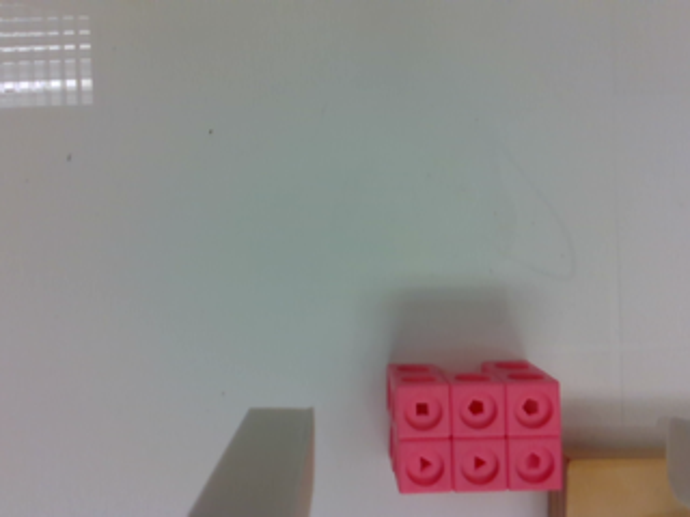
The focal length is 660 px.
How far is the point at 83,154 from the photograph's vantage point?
0.25m

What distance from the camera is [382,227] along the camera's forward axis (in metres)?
0.25

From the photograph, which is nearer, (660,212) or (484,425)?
(484,425)

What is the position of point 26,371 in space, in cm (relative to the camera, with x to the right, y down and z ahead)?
(-11.8, 4.2, 24.7)

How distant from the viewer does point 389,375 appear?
9.45 inches

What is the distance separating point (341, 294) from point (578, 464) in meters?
0.11

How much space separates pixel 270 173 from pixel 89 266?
0.07 metres

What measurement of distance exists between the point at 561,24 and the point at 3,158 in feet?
0.70

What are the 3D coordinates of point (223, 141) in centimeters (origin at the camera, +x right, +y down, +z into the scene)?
(-4.6, -4.4, 24.9)

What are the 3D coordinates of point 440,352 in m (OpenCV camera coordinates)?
(0.036, 0.036, 0.252)

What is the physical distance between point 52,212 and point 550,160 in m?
0.19

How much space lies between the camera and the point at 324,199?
25.0 cm

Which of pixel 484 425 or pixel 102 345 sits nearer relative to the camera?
pixel 484 425

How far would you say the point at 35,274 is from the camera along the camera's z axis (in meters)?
0.25

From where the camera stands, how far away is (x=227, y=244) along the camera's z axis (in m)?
0.25

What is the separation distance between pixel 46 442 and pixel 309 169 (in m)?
0.14

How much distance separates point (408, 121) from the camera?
0.25m

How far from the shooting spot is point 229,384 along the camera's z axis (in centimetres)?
24.9

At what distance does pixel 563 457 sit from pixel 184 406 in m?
0.14

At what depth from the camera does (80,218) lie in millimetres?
247
